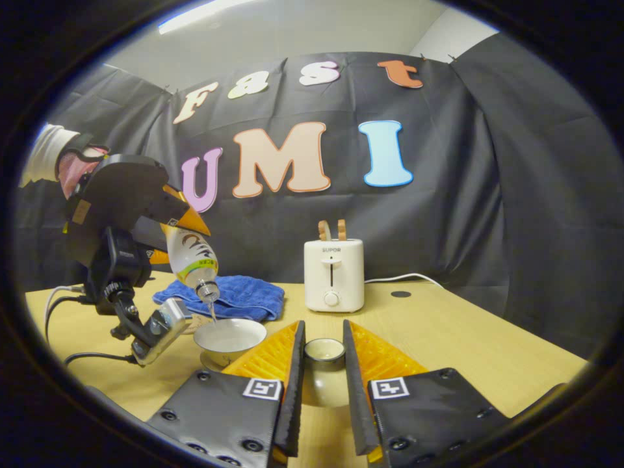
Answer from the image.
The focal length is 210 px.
Question: Estimate depth: the spot at pixel column 469, row 247. Answer in cm. Format: JSON
Answer: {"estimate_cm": 69.3}

Question: Has the spot at pixel column 429, row 266 got more than 100 centimetres of space between it and the camera? Format: JSON
Answer: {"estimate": false}

Question: Report the depth value at the spot at pixel column 156, row 220. Answer in cm. Format: JSON
Answer: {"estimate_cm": 24.2}

Question: What distance is the spot at pixel column 439, row 197 from the camera at in cm? Format: JSON
Answer: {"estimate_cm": 70.2}

Question: Let me know the depth of the spot at pixel column 198, row 259. Answer in cm. Format: JSON
Answer: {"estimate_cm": 28.3}

Question: How far away from the viewer does the spot at pixel column 374, row 311 sit in cm? Format: JSON
Answer: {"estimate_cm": 44.9}

